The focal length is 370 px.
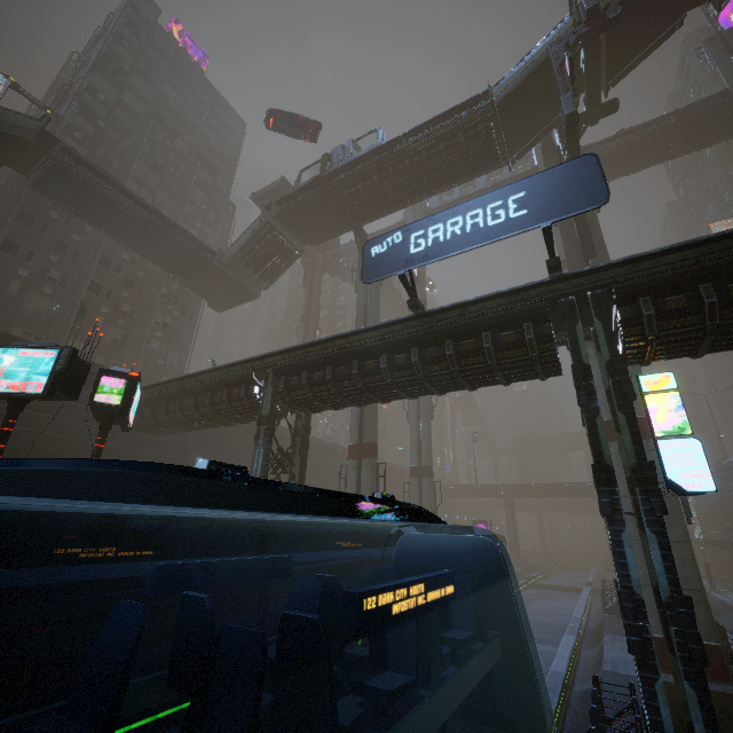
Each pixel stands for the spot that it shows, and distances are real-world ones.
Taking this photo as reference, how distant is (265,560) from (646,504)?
962cm

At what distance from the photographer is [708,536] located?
56625mm

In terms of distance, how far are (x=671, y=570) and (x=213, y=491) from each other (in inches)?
430

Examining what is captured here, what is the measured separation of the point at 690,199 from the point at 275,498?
9851cm

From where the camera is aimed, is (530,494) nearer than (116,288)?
No

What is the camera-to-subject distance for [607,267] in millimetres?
10750

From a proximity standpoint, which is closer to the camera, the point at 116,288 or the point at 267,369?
the point at 267,369

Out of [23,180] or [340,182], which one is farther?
[23,180]

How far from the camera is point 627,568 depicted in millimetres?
8992

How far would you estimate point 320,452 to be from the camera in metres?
41.5

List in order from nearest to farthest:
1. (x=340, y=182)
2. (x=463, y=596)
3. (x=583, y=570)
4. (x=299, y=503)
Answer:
1. (x=299, y=503)
2. (x=463, y=596)
3. (x=340, y=182)
4. (x=583, y=570)

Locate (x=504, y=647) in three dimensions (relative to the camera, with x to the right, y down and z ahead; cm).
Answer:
(216, 441, 574)

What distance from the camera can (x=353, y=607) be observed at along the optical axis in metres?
2.33

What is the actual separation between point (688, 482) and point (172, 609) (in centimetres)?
2581

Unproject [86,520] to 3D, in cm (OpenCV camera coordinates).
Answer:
(-1619, 891, 2119)

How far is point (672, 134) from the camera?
36.1 metres

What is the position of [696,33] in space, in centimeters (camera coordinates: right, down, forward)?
(5793, -5833, 6425)

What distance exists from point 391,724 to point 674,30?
1506 inches

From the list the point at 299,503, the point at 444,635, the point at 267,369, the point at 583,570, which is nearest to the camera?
the point at 299,503

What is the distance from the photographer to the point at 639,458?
963 centimetres

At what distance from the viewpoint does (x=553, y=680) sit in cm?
1427

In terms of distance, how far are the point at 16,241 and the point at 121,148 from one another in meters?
17.0

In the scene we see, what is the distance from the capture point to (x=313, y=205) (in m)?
30.5
